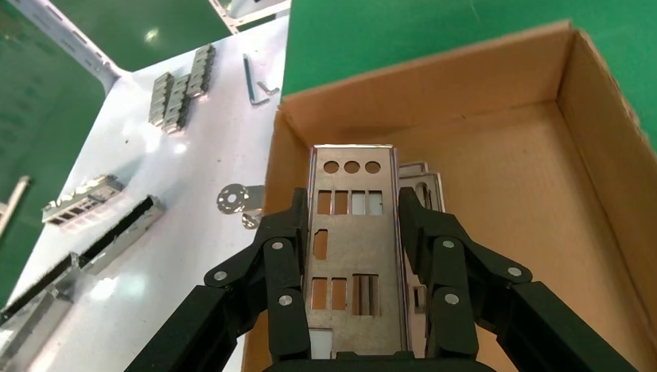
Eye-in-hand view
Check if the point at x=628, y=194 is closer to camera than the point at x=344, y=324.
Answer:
No
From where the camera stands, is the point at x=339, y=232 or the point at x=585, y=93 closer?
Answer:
The point at x=339, y=232
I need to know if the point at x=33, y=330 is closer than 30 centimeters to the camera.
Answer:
No
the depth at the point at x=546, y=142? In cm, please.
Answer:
Approximately 22.2 centimeters
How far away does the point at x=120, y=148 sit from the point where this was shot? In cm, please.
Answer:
Approximately 59.0 centimeters
